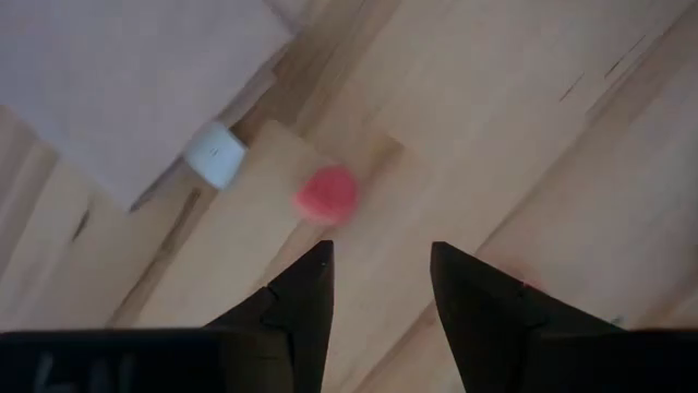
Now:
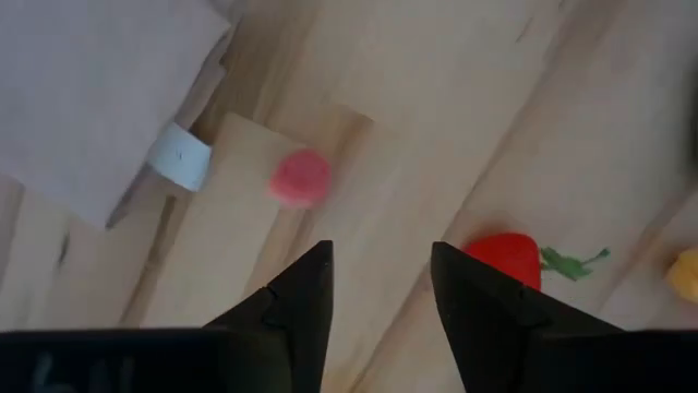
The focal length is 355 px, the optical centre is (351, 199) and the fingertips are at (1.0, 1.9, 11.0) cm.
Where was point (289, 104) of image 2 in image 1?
[330, 120]
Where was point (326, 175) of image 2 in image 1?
[354, 195]
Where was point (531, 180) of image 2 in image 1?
[556, 231]
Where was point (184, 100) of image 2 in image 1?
[233, 101]
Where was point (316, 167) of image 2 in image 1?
[346, 186]
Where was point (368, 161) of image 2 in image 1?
[396, 187]
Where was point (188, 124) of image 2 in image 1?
[229, 124]
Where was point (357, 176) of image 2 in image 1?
[383, 200]
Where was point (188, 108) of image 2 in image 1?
[233, 108]
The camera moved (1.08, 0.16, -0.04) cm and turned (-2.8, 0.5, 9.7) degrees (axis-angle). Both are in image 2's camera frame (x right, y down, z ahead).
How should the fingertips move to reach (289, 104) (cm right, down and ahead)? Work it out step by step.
In image 1: (330, 120)
Lens distortion: small
Corrected for the turn = (330, 120) rotated by (2.8, -0.5, -9.7) degrees = (312, 107)
Disparity in x = 312 - 289 = 23 px
Pixels from centre = 312 - 351 = -39 px
Depth = (focal length * move right - pixels from centre * move ahead) / disparity = (355 * 1.08 - (-39) * (-0.04)) / 23 = (383.4 - 1.56) / 23 = 381.84 / 23 = 16.6 cm
Right of the camera = (x - centre x) * depth / focal length = (289 - 351) * 16.6 / 355 = -2.9 cm
Down from the camera = (y - centre y) * depth / focal length = (104 - 199) * 16.6 / 355 = -4.4 cm
From the fingertips = (right, down, depth) - fingertips = (-2.9, -4.4, 16.6) - (1.0, 1.9, 11.0) = (-3.9, -6.3, 5.6) cm
Between the fingers? no
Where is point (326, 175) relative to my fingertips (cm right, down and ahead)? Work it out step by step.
In image 1: (354, 195)
Lens distortion: small
Corrected for the turn = (354, 195) rotated by (2.8, -0.5, -9.7) degrees = (349, 178)
Disparity in x = 349 - 326 = 23 px
Pixels from centre = 349 - 351 = -2 px
Depth = (focal length * move right - pixels from centre * move ahead) / disparity = (355 * 1.08 - (-2) * (-0.04)) / 23 = (383.4 - 0.08) / 23 = 383.32 / 23 = 16.7 cm
Right of the camera = (x - centre x) * depth / focal length = (326 - 351) * 16.7 / 355 = -1.2 cm
Down from the camera = (y - centre y) * depth / focal length = (175 - 199) * 16.7 / 355 = -1.1 cm
From the fingertips = (right, down, depth) - fingertips = (-1.2, -1.1, 16.7) - (1.0, 1.9, 11.0) = (-2.2, -3.0, 5.7) cm
Between the fingers? no
